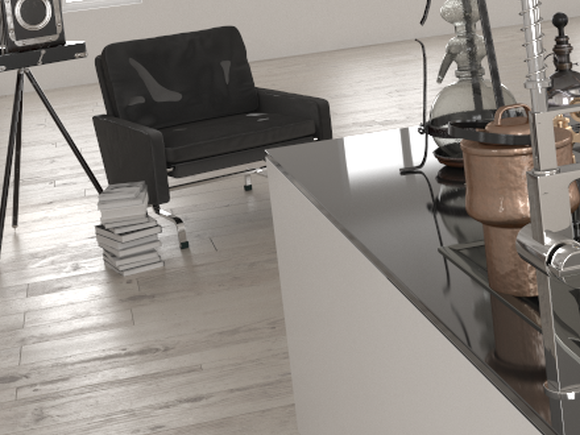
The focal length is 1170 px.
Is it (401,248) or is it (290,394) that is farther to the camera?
(290,394)

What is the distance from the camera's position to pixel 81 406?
13.1 ft

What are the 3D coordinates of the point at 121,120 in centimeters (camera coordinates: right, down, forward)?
(-86, -50, 603)

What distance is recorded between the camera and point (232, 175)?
621cm

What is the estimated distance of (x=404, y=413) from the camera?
2053 mm

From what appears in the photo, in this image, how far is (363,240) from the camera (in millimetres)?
2183

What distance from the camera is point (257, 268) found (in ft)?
17.3

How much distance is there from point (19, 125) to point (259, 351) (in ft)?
8.15

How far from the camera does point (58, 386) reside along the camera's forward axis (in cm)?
420

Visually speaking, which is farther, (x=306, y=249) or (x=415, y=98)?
(x=415, y=98)

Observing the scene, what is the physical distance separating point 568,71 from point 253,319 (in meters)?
2.15

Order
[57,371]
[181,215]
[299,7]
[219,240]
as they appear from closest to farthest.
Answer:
[57,371]
[219,240]
[181,215]
[299,7]

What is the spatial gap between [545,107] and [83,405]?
9.57 feet

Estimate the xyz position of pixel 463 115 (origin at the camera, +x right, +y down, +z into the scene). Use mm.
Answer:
(385, -224, 2579)

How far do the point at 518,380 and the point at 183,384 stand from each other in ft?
8.80

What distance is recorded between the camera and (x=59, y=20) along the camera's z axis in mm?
5828

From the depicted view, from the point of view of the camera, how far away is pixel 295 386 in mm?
3272

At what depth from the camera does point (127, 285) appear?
17.3 feet

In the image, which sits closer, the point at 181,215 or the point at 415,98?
the point at 181,215

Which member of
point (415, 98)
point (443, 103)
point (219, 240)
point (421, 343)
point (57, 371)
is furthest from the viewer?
point (415, 98)

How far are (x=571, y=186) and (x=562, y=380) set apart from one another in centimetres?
40

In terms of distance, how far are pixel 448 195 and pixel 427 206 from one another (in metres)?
0.08

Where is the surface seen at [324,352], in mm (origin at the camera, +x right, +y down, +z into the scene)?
(81, 300, 2732)
